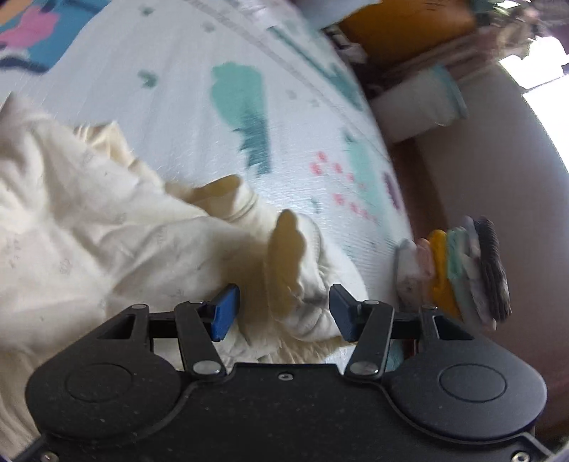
How far back from the lens is the spot at pixel (425, 350)? Reply in plain English.
Roughly 2.5 inches.

Point to a white bucket, then give the depth in inches.
(416, 110), 43.5 inches

